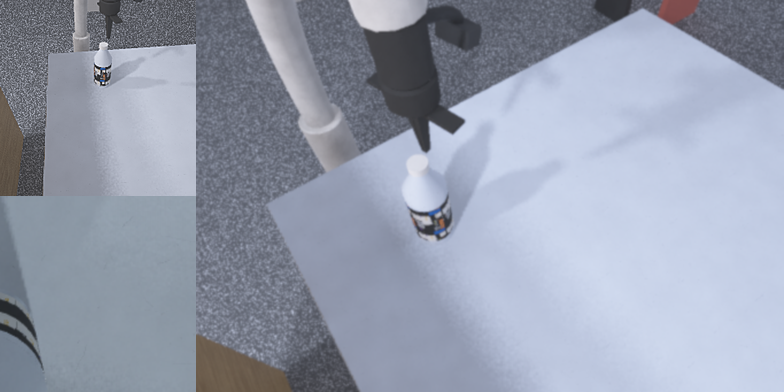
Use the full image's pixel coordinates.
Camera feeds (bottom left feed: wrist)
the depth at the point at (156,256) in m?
Somewhere near 0.339 m.

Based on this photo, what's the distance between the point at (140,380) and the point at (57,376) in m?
Straight line: 0.061 m.

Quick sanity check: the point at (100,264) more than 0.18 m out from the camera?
Yes.

